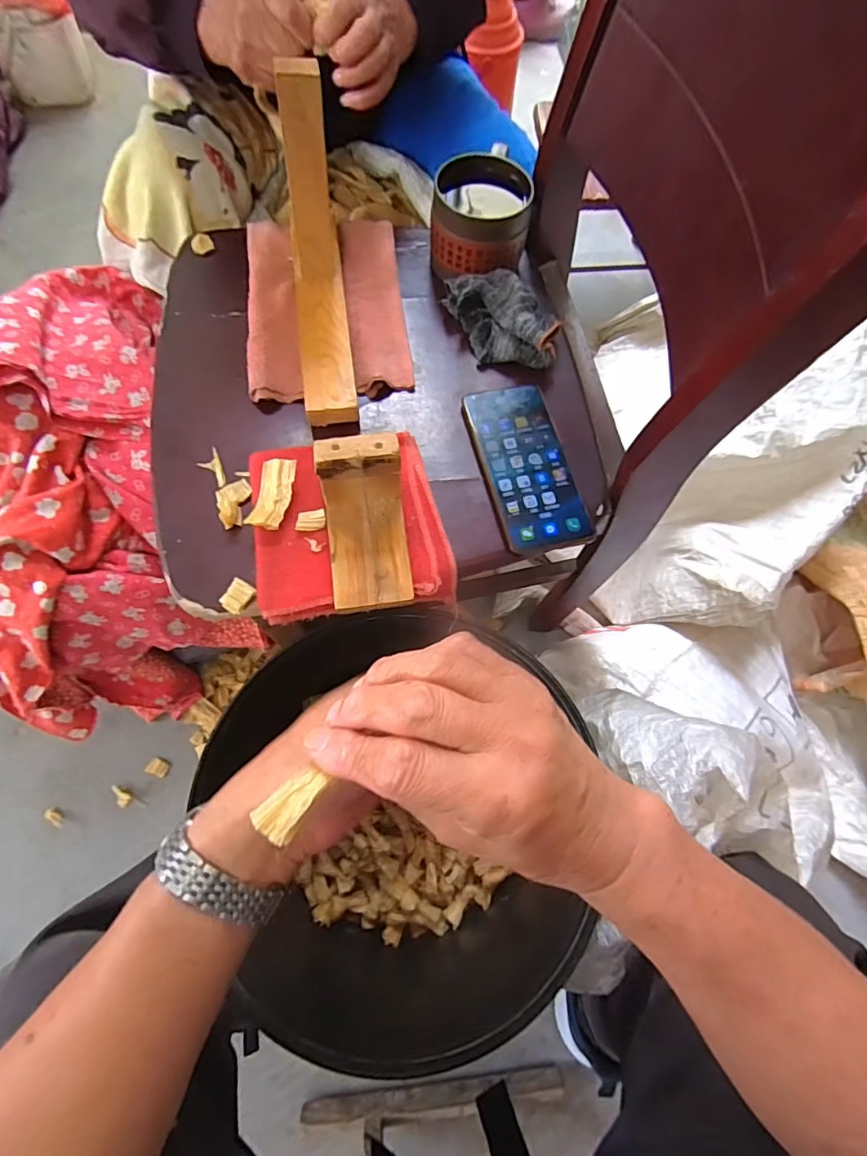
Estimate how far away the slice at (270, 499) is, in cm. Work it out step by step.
Edges: (287, 459), (265, 530)
True span across the view: about 6.1 cm
Span in the image = sqrt((287 - 265)^2 + (530 - 459)^2) = 74 px
Focal length: about 510 px
Depth = focal length * true span / span in the image = 510 * 6.1 / 74 = 42.0 cm
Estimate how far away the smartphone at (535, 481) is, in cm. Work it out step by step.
Edges: (498, 389), (555, 549)
True span across the view: about 15.0 cm
Span in the image = sqrt((555 - 498)^2 + (549 - 389)^2) = 170 px
Depth = focal length * true span / span in the image = 510 * 15.0 / 170 = 45.0 cm
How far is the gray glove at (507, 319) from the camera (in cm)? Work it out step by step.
Edges: (450, 316), (554, 316)
True span across the view: about 10.1 cm
Span in the image = 554 - 450 = 104 px
Depth = focal length * true span / span in the image = 510 * 10.1 / 104 = 49.5 cm
